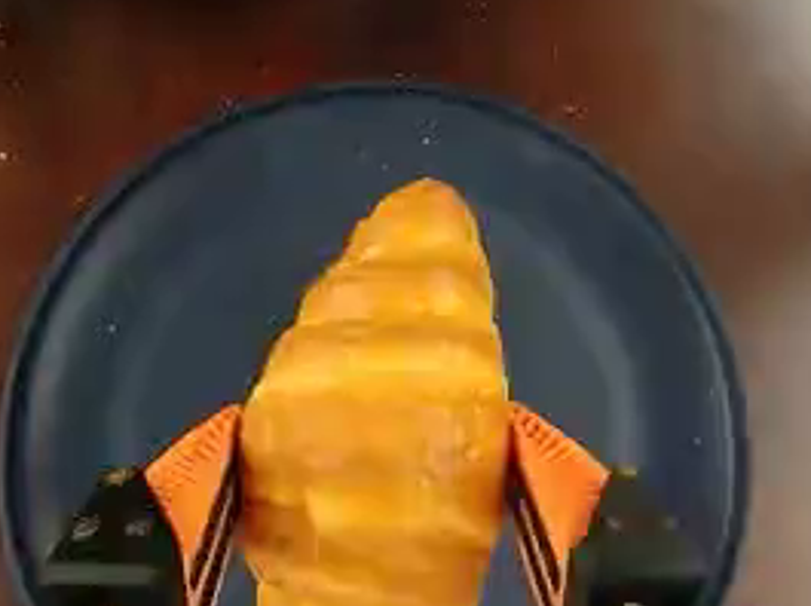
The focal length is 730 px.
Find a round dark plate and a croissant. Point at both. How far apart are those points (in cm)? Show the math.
Round dark plate: at (175, 283), depth ≈ 26.5 cm
Croissant: at (374, 420), depth ≈ 16.3 cm
Gap in the image plane ≈ 8.0 cm
Depth gap = 26.5 − 16.3 = 10.2 cm
Distance = √(gap in the image plane² + depth gap²) = √(8.0² + 10.2²) = 13.0 cm
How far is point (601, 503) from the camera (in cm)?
14.6
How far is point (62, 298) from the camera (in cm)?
26.0
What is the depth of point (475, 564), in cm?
16.7
